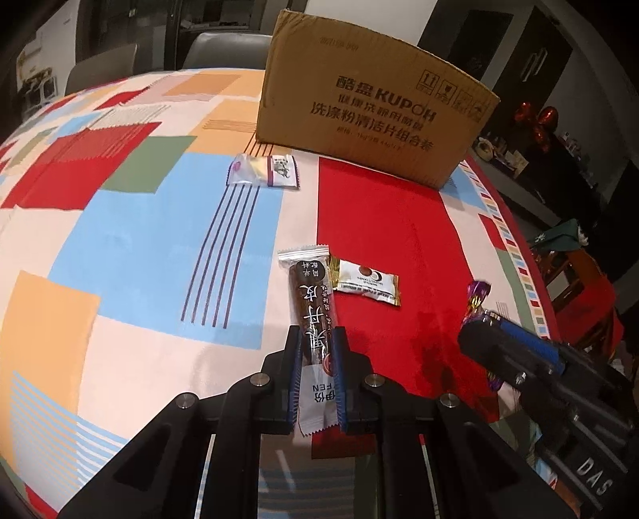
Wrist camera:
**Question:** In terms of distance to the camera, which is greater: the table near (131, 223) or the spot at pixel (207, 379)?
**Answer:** table near (131, 223)

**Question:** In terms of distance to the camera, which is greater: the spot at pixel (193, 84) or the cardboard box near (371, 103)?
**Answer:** spot at pixel (193, 84)

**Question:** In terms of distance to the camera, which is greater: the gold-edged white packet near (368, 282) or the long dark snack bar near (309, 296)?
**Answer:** gold-edged white packet

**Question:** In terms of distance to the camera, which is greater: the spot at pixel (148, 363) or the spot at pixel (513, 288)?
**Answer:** spot at pixel (513, 288)

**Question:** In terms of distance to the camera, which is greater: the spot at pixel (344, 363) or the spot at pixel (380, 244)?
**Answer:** spot at pixel (380, 244)

